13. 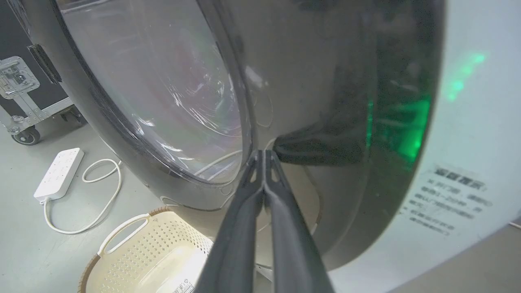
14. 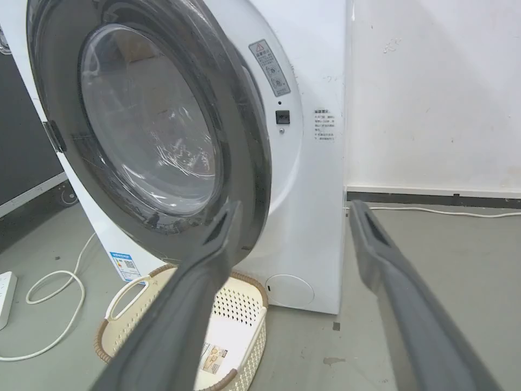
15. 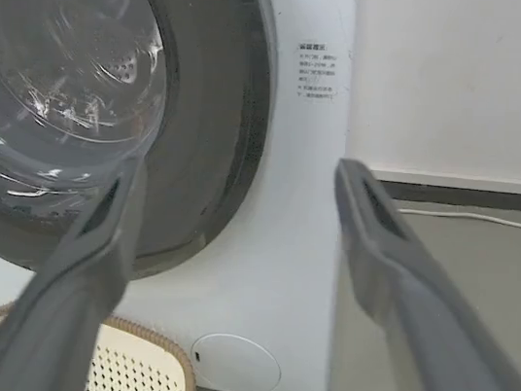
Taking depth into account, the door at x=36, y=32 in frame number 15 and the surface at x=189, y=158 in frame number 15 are 222 mm apart.
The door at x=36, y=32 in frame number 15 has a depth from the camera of 463 mm.
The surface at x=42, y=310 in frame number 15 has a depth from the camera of 76 mm.
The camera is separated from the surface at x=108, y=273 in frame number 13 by 405 mm.
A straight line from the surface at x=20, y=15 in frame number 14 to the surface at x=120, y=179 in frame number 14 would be 321 mm long.
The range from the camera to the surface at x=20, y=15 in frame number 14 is 467 mm.
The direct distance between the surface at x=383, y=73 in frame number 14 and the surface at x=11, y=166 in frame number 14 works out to 1399 mm.
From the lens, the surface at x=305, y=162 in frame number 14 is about 430 mm away.
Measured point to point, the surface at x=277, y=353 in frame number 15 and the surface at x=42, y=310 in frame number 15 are 537 mm apart.
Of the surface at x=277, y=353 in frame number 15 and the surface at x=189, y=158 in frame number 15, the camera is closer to the surface at x=189, y=158 in frame number 15.
